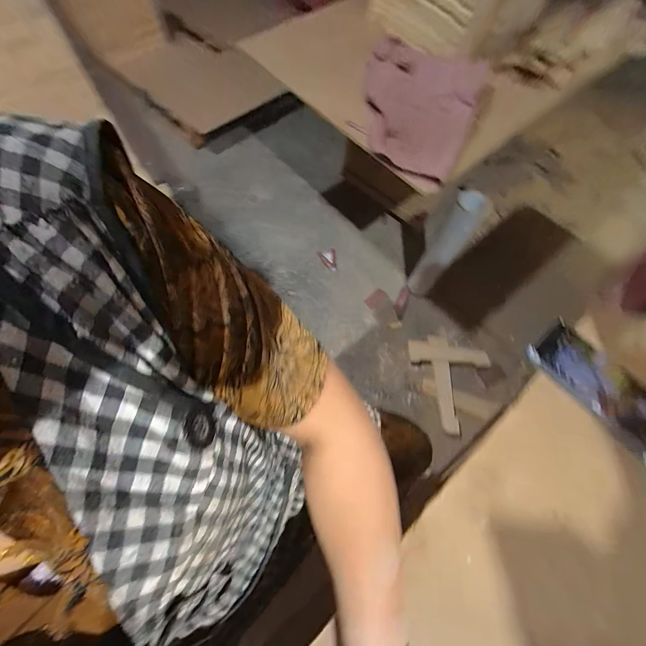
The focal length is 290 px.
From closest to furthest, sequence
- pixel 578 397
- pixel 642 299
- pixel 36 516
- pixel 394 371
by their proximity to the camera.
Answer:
pixel 36 516
pixel 578 397
pixel 642 299
pixel 394 371

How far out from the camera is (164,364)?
153mm

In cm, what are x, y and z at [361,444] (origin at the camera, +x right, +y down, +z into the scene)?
(3.1, 9.6, 23.2)

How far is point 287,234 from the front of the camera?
1.434 meters

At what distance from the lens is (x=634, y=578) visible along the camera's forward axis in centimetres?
27.7

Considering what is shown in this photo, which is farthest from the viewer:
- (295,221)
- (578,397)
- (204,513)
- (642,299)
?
(295,221)

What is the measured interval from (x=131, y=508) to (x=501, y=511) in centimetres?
34.3

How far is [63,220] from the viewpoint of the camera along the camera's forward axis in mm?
124

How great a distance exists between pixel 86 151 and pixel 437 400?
1.144m

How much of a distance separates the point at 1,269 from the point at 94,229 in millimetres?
36

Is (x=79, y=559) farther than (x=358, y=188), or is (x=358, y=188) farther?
(x=358, y=188)

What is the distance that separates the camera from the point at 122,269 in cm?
13.4

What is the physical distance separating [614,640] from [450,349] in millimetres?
925

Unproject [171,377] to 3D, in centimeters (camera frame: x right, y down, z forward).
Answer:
(-8.1, 2.9, 15.8)

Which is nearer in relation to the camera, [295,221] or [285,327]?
[285,327]

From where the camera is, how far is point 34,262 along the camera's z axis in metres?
0.119

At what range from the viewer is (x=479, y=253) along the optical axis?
142.0 cm

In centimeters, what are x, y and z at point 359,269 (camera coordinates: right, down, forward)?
(16.7, -24.8, 135.9)

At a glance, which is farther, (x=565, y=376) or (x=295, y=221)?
(x=295, y=221)

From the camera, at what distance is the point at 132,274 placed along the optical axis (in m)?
0.137

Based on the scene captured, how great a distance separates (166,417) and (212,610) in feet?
1.044

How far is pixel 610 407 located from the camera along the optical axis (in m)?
0.362

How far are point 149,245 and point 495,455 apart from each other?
1.268ft
